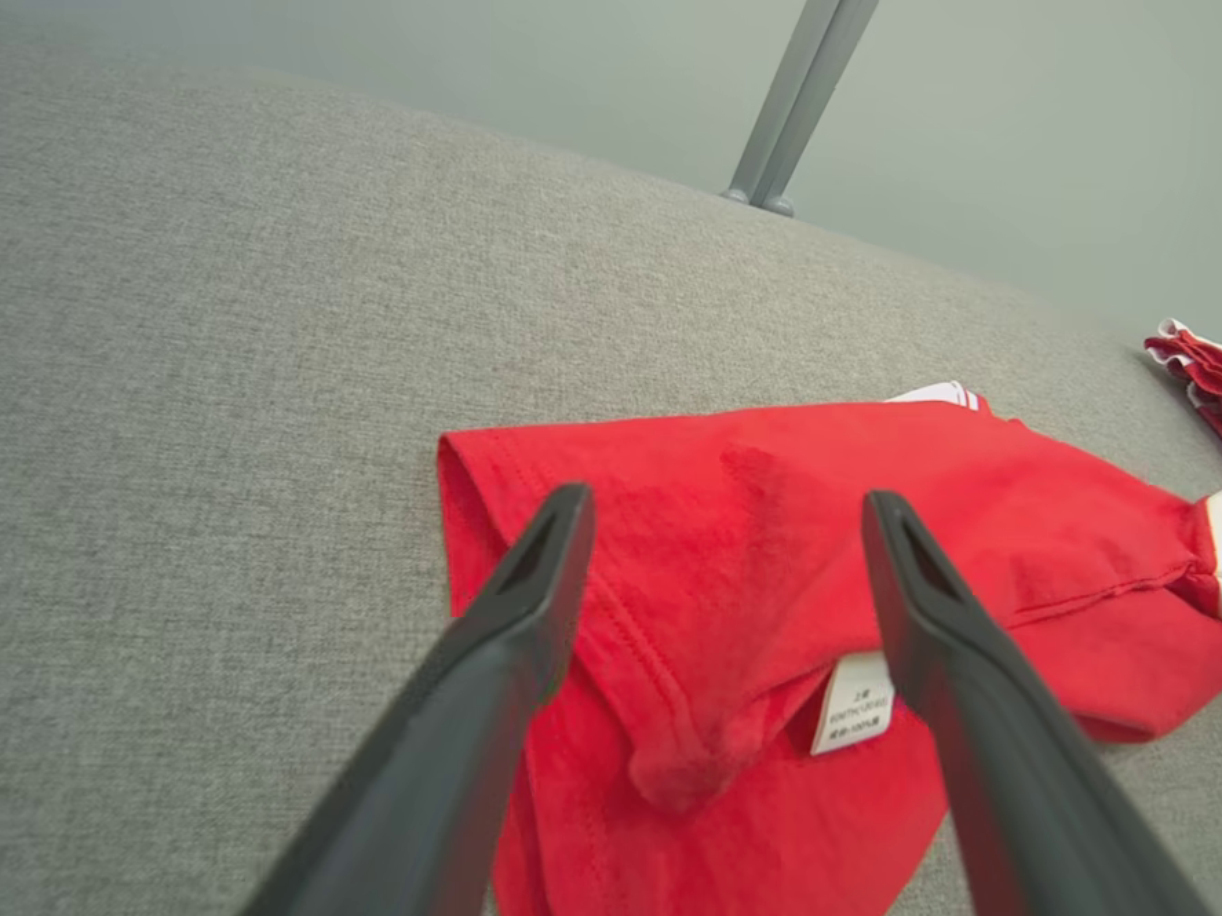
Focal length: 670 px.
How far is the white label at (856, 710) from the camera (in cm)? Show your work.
Real size: about 2.4 cm
Endpoints: (848, 744), (871, 653)
Size in pixels = sqrt((871 - 848)^2 + (744 - 653)^2) = 94 px
Depth = focal length * real size / size in pixels = 670 * 2.4 / 94 = 17.1 cm
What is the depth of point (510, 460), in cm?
19.9
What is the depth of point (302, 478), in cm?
18.1
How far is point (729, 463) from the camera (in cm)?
21.1
